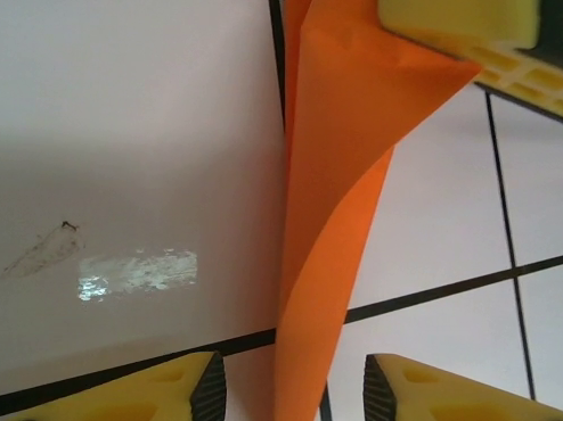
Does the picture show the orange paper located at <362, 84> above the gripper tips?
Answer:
Yes.
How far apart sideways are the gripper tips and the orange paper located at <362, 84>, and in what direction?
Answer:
Right 0.6 inches.
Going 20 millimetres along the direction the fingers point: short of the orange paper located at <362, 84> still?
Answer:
Yes.
